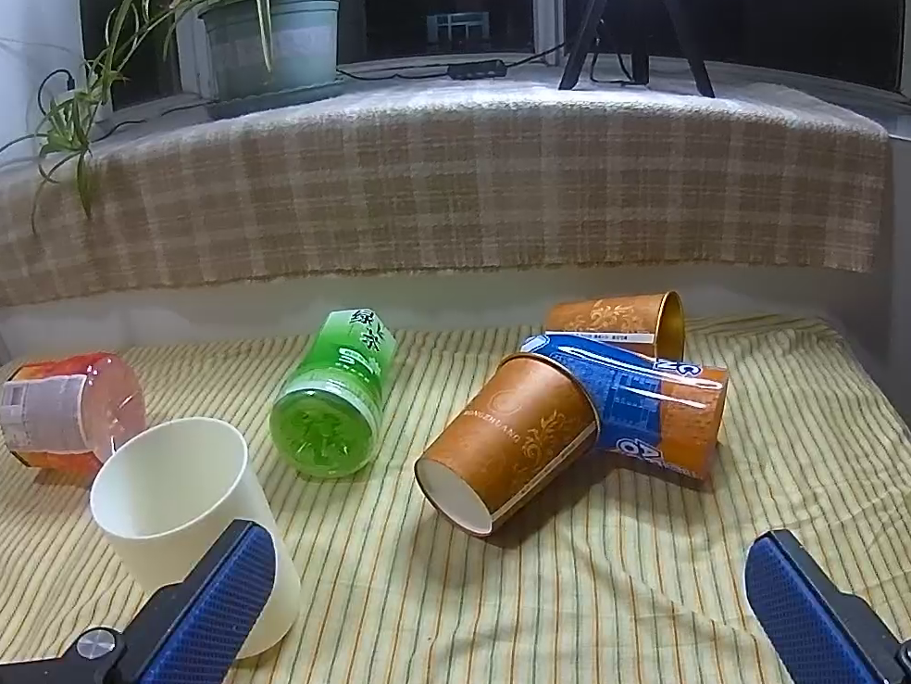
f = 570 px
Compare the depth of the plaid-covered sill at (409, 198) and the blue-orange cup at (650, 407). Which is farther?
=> The plaid-covered sill is further away.
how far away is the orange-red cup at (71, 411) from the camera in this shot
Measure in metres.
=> The depth is 0.285 metres.
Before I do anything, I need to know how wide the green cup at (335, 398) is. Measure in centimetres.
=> Probably around 5.9 centimetres.
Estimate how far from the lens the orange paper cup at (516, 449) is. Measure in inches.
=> Roughly 10.9 inches from the viewpoint.
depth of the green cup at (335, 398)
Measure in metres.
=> Depth: 0.305 metres.
